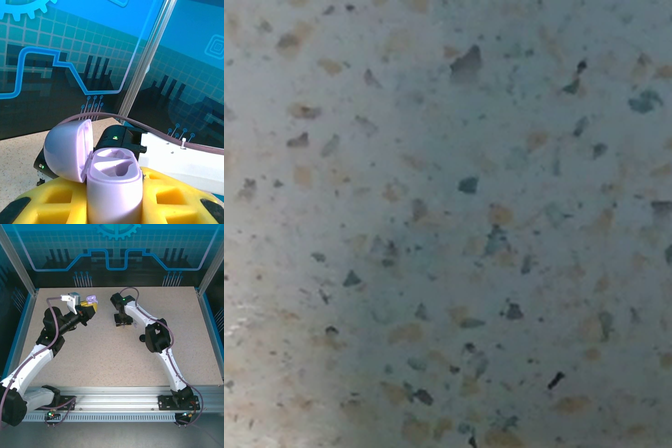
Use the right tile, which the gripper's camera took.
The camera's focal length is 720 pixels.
(1) camera to pixel 523,296 distance pls
A: 83 millimeters
B: 159 millimeters
Solution: A: 83 millimeters
(2) Check: pixel 231,281 nearer than 220 millimeters to camera?
A: Yes
B: No
Solution: A: Yes
(3) Give me the range from the camera to pixel 367,341.
A: 88 millimeters
B: 62 millimeters
Solution: A: 88 millimeters
(4) how far away is pixel 241,359 from the camera in this shot
A: 91 millimeters
B: 61 millimeters
Solution: A: 91 millimeters
(5) How far into the scene is pixel 602,216, counting from the camera?
A: 55 millimeters
B: 38 millimeters
C: 115 millimeters
D: 80 millimeters
Solution: D: 80 millimeters
